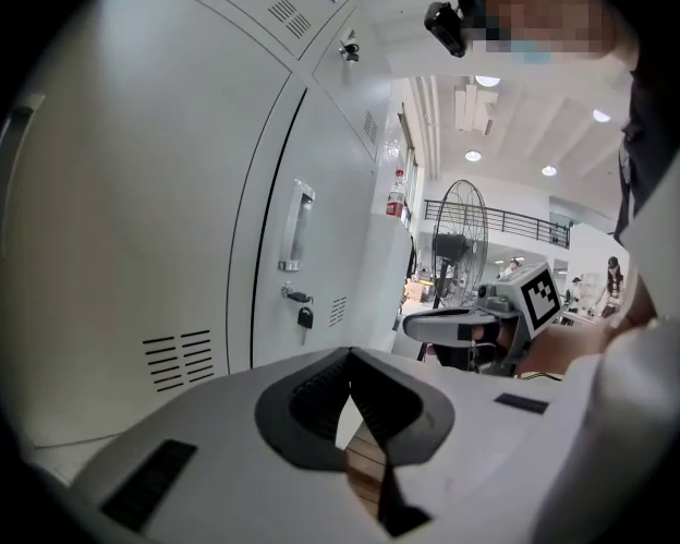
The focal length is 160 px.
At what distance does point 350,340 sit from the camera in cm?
47.0

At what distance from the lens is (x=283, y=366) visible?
7.8 cm

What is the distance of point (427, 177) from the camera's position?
458.2cm

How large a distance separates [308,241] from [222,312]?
139 mm

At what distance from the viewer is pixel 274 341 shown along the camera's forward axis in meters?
0.199

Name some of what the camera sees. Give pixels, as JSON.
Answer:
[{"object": "dark railing", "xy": [517, 224]}]

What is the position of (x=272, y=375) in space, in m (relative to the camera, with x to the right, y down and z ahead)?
(-0.033, 0.050, 0.070)

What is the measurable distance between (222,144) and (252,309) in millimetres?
176

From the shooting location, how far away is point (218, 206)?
0.416 feet

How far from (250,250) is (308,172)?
0.417 feet

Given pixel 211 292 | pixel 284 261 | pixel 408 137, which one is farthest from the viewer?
pixel 408 137

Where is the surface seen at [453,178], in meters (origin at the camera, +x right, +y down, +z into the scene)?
(3.671, -3.038, 4.242)

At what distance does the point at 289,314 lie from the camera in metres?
0.216

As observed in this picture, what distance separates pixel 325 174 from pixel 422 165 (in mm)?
5649

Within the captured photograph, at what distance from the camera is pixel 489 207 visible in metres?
3.878

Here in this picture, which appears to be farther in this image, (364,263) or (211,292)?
(364,263)

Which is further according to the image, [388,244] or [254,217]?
[388,244]

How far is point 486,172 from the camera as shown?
11.833 feet
